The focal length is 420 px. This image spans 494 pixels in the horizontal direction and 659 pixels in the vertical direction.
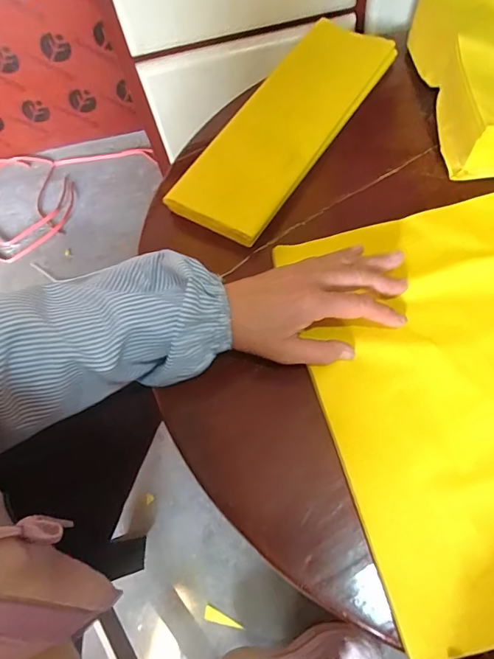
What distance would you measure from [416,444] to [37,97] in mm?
1305

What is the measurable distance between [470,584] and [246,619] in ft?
1.859

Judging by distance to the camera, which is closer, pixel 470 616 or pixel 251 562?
pixel 470 616

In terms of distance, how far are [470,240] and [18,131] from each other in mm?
1311

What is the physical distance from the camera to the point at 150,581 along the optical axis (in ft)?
2.516

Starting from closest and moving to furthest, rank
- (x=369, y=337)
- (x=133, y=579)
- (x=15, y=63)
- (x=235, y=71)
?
1. (x=369, y=337)
2. (x=235, y=71)
3. (x=133, y=579)
4. (x=15, y=63)

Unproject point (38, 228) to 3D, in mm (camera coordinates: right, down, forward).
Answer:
(-577, -281, 1175)

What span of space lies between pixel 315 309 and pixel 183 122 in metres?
0.538

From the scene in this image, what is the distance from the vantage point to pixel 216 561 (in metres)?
0.785

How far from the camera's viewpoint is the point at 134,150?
1267 millimetres

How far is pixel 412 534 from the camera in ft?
1.059

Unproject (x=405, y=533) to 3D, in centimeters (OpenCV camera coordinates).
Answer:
(12.1, 15.6, 32.4)

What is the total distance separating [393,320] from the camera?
373 millimetres

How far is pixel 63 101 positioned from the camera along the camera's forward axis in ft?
3.879

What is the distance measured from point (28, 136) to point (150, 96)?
30.56 inches

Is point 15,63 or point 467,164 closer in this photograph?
point 467,164

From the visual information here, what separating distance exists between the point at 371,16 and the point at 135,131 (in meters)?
0.847

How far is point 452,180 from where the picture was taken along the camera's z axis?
47.1 cm

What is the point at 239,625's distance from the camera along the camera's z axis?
28.82 inches

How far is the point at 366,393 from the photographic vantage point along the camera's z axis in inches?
14.32

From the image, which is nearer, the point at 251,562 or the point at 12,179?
the point at 251,562

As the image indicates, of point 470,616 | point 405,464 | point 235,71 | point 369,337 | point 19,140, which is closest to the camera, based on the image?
point 470,616

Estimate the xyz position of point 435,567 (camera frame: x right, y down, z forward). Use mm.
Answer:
(138, 174, 309)
